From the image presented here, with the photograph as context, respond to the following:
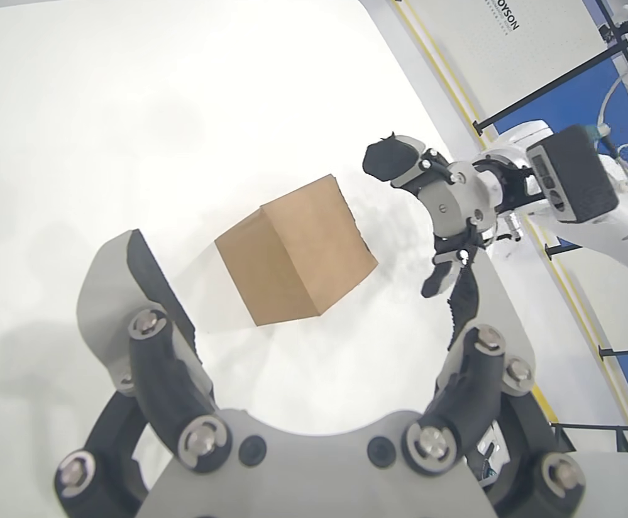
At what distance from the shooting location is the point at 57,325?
0.17 m

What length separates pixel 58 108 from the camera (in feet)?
0.62

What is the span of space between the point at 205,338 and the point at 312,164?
0.712ft

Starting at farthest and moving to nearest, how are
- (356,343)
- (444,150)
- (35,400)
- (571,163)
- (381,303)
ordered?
(444,150) > (381,303) > (356,343) > (571,163) > (35,400)

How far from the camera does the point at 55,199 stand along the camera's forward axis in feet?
0.59

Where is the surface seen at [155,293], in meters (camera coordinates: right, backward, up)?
(-0.044, -0.084, -0.009)

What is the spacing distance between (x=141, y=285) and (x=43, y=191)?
0.16 m

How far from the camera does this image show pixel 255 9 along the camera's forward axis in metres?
0.34

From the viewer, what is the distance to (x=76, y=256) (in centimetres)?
18.2

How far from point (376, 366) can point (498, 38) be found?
3.02 metres

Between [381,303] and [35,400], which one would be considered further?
[381,303]

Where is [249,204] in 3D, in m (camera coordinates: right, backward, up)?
(-0.058, -0.272, 0.049)

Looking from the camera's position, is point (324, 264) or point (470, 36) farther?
point (470, 36)

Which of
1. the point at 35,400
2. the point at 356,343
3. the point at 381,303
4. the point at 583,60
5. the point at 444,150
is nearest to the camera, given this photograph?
the point at 35,400

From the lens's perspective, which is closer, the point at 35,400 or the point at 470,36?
the point at 35,400

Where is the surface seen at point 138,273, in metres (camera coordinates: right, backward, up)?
(-0.047, -0.082, -0.004)

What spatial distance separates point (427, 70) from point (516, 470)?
311.6 cm

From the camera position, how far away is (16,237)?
0.540 ft

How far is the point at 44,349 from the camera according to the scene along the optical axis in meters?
0.16

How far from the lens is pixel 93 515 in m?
0.06

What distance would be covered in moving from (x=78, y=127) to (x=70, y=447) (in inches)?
7.78

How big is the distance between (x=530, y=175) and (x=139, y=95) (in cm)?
36.1

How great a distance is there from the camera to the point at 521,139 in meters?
0.32
